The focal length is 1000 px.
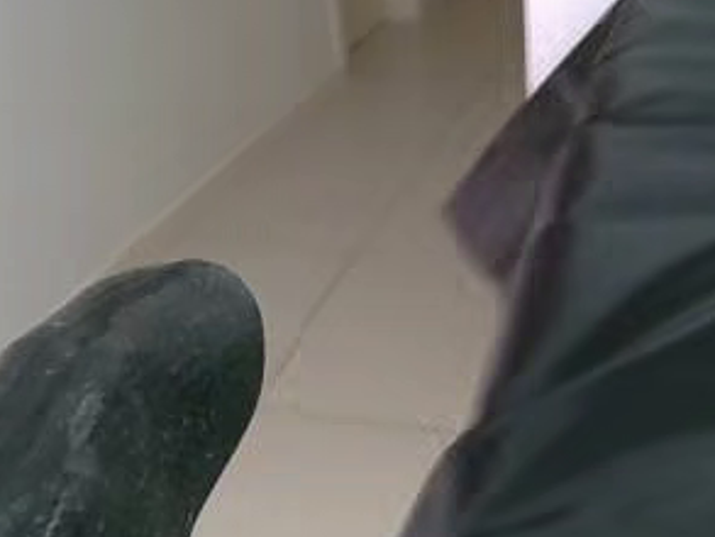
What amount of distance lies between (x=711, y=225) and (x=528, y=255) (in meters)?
0.083

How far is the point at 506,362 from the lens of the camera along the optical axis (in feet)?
1.219

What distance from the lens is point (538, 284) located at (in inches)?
16.37

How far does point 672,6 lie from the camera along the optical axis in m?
0.733

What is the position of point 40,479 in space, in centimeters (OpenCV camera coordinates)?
(-2.0, 1.3, 6.6)

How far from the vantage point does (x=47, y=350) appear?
0.079 m

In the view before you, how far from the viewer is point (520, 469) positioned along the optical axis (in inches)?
12.12

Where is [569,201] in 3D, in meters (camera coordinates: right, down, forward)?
(0.103, -0.033, 0.476)

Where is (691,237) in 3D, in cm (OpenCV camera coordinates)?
(14.3, -1.3, 41.5)

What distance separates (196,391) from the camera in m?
0.088

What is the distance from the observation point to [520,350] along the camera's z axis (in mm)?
372

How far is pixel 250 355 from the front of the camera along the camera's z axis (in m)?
0.104

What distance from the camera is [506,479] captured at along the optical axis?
0.306 metres
